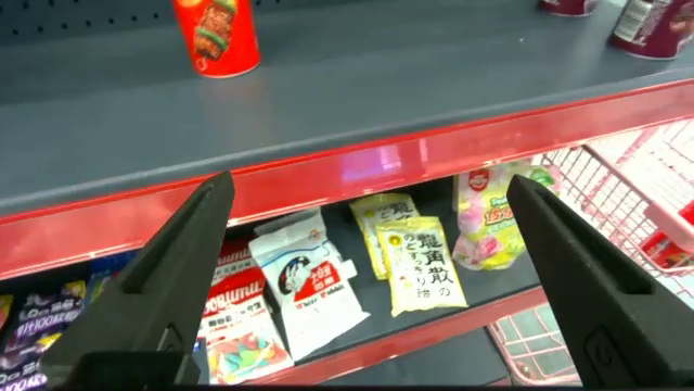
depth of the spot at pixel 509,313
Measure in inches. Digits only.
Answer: 25.3
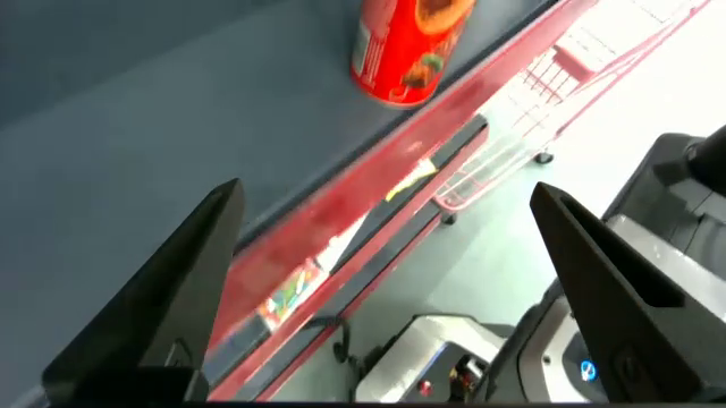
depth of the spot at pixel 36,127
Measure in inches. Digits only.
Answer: 8.4
